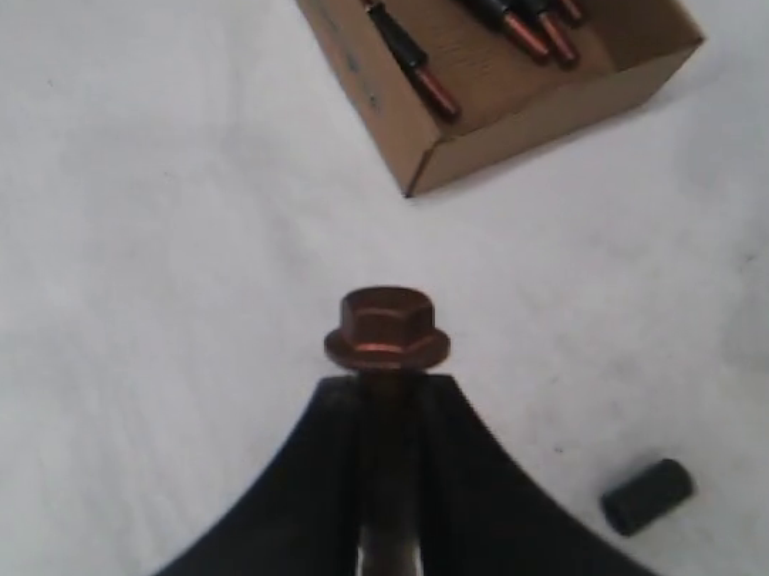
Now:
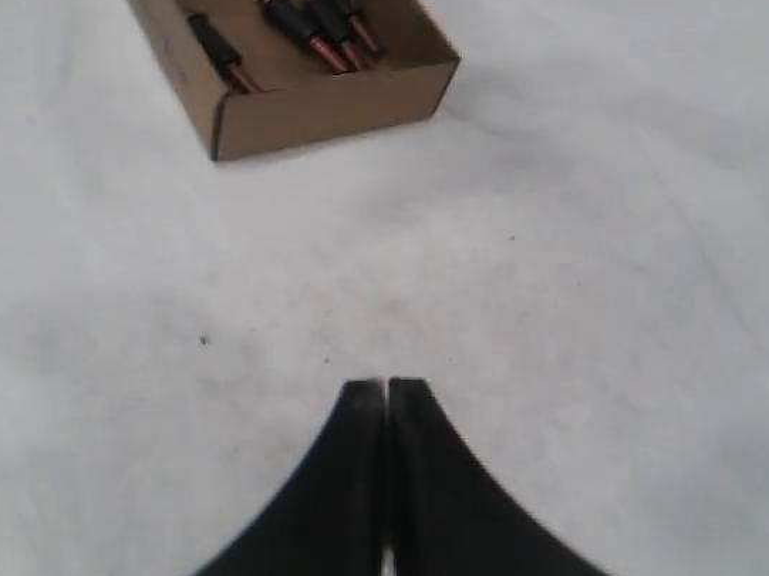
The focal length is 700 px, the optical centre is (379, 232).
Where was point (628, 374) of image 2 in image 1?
out of view
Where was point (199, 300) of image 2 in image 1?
hidden
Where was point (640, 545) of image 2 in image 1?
out of view
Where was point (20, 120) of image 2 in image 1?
[152, 273]
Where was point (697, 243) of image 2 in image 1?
out of view
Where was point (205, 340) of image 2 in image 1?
hidden
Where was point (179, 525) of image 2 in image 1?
out of view
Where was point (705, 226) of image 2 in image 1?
out of view
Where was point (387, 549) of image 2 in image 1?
on the gripper
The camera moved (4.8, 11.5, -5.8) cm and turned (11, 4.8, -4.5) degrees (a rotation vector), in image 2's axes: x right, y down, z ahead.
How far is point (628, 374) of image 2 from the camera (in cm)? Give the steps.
Match in image 1: out of view, so can't triangulate
Depth ≈ 35.0 cm
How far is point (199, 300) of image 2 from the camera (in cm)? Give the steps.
Match in image 1: hidden, so can't triangulate
Depth ≈ 30.5 cm
